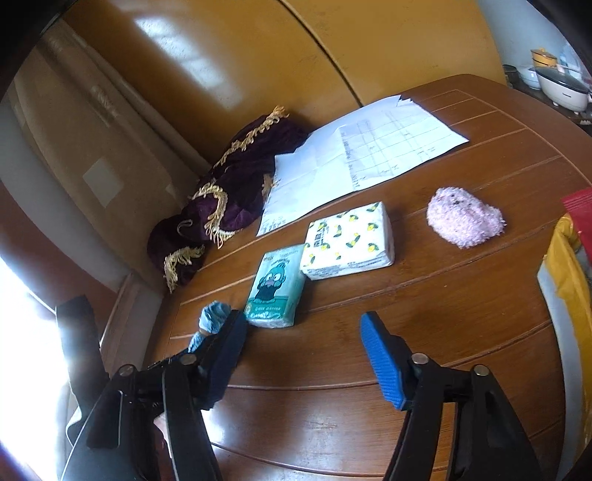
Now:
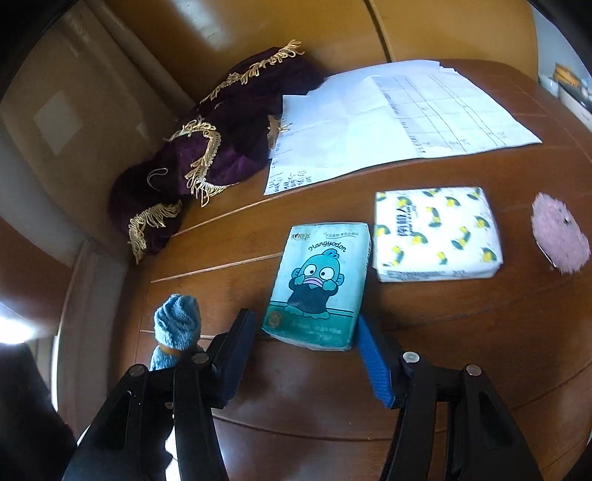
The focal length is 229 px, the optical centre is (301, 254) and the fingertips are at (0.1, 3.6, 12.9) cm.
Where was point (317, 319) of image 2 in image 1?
[268, 303]
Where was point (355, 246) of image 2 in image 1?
[295, 258]
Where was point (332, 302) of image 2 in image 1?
[277, 293]
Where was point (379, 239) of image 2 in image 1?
[304, 251]
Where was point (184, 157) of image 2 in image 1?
[203, 212]
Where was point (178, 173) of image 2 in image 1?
[200, 224]
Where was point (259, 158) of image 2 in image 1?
[255, 210]
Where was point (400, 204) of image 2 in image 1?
[320, 227]
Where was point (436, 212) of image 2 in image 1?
[340, 227]
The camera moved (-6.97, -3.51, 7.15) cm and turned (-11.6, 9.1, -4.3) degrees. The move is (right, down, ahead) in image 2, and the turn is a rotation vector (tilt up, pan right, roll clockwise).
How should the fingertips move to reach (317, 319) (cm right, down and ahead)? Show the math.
Same point in image 1: (268, 303)
Lens distortion: small
Corrected for the turn = (268, 303) rotated by (11.6, -9.1, 4.3) degrees = (229, 253)
Disparity in x = 229 - 317 = -88 px
Pixels from centre = 229 - 301 = -72 px
Depth = (focal length × move right - pixels from centre × move ahead) / disparity = (229 × (-6.97) - (-72) × 7.15) / (-88) = (-1596.13 - (-514.8)) / (-88) = -1081.33 / (-88) = 12.3 cm
Right of the camera = (x - centre x) × depth / focal length = (317 - 301) × 12.3 / 229 = 0.9 cm
Down from the camera = (y - centre y) × depth / focal length = (319 - 254) × 12.3 / 229 = 3.5 cm
From the fingertips = (right, down, depth) - fingertips = (0.9, 3.5, 12.3) - (0.1, 3.6, 12.9) = (0.8, -0.1, -0.6) cm
Between the fingers? yes
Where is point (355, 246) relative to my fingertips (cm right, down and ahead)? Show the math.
Same point in image 1: (295, 258)
Lens distortion: small
Corrected for the turn = (295, 258) rotated by (11.6, -9.1, 4.3) degrees = (259, 209)
Disparity in x = 259 - 355 = -96 px
Pixels from centre = 259 - 301 = -42 px
Depth = (focal length × move right - pixels from centre × move ahead) / disparity = (229 × (-6.97) - (-42) × 7.15) / (-96) = (-1596.13 - (-300.3)) / (-96) = -1295.83 / (-96) = 13.5 cm
Right of the camera = (x - centre x) × depth / focal length = (355 - 301) × 13.5 / 229 = 3.2 cm
Down from the camera = (y - centre y) × depth / focal length = (246 - 254) × 13.5 / 229 = -0.5 cm
From the fingertips = (right, down, depth) - fingertips = (3.2, -0.5, 13.5) - (0.1, 3.6, 12.9) = (3.1, -4.1, 0.6) cm
Between the fingers? no
